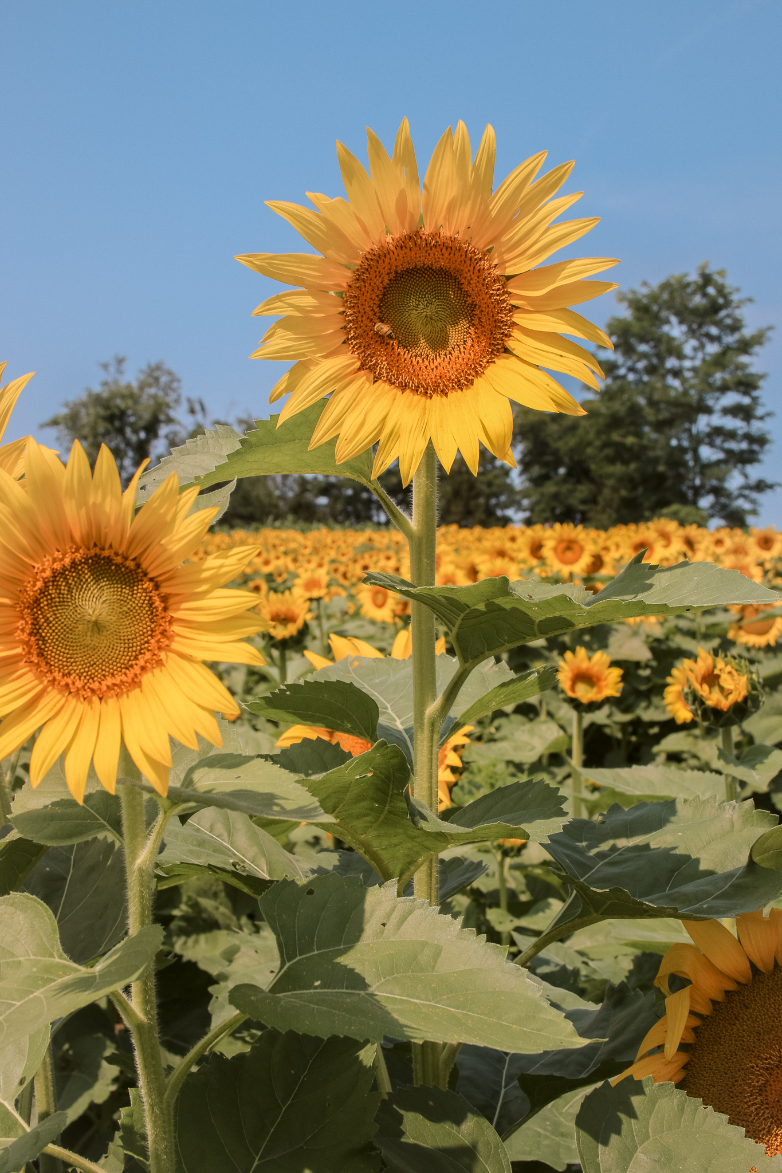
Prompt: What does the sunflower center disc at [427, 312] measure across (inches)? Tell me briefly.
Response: The sunflower center disc at [427, 312]: about 4.0 inches.

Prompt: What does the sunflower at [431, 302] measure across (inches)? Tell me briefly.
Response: The sunflower at [431, 302]: about 8.8 inches.

